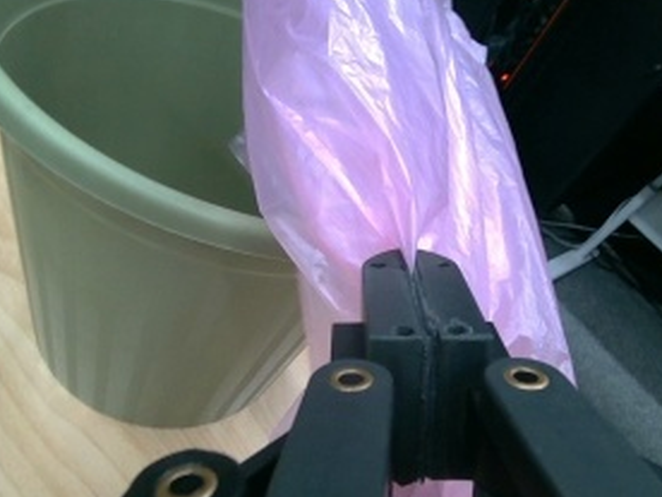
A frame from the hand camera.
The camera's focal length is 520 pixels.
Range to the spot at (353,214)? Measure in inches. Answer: Looks like 4.5 inches.
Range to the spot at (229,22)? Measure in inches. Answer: Looks like 12.3 inches.
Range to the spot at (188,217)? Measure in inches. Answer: Looks like 6.0 inches.
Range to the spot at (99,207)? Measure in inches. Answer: Looks like 6.7 inches.
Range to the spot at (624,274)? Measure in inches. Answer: Looks like 76.7 inches.
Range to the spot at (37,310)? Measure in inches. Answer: Looks like 10.5 inches.
